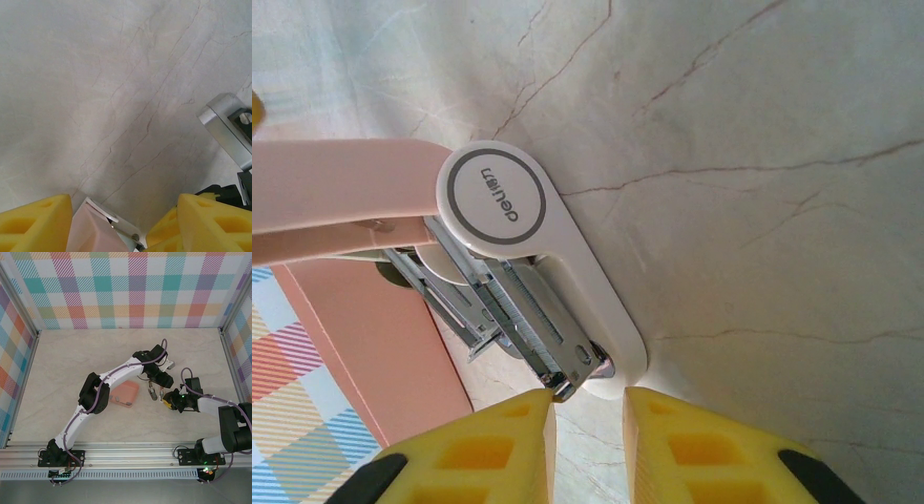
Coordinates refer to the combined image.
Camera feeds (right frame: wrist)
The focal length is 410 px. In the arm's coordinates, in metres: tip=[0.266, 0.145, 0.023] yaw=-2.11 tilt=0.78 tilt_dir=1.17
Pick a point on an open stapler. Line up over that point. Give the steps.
Open stapler: pixel (498, 199)
Spot straight below the gripper: (611, 388)
Error right in the picture ≈ -0.025 m
Error up in the picture ≈ 0.043 m
Picture right, in the arm's axes = (cos(yaw), sin(yaw)) = (cos(-2.11), sin(-2.11)) = (-0.513, -0.858)
Picture up, in the arm's axes = (-sin(yaw), cos(yaw)) = (0.858, -0.513)
Move = error right · picture right + error up · picture up = -0.025 · (-0.513, -0.858) + 0.043 · (0.858, -0.513) = (0.050, -0.001) m
Target = tip + move = (0.266, 0.145) + (0.050, -0.001) = (0.316, 0.144) m
Length of the move = √(0.050² + (-0.001)²) = 0.050 m
Already lined up (within 0.02 m)? 0.050 ≥ 0.02, so no
